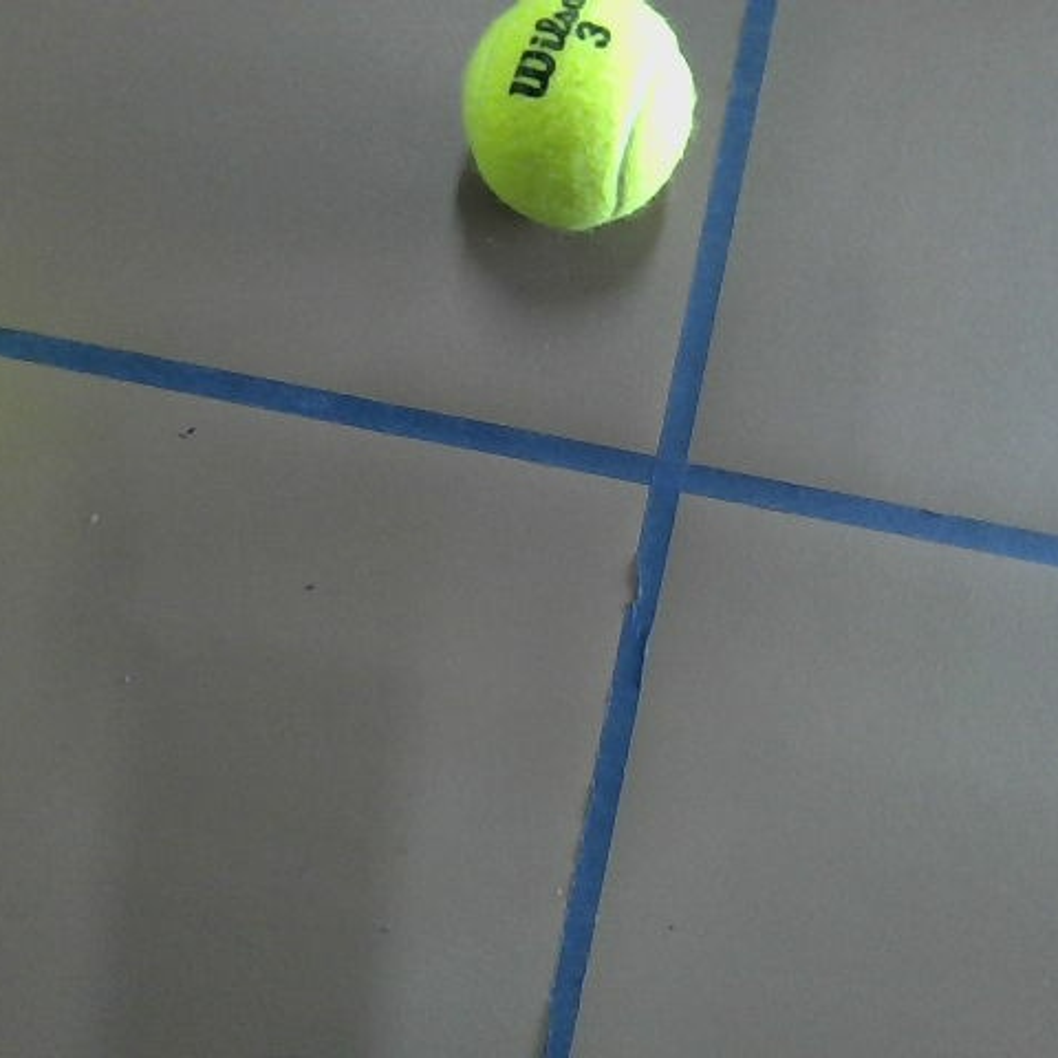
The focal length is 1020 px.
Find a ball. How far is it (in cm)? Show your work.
Location: (580, 87)
Opposite edges: (463, 115), (693, 115)
Size in pixels = 693 - 463 = 230 px
Physical size ≈ 6.7 cm
Distance from the camera = focal length × physical size / size in pixels = 1020 × 6.7 / 230 = 29.7 cm
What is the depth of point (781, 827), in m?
0.339
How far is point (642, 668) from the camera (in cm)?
34.0
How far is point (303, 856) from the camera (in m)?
0.338
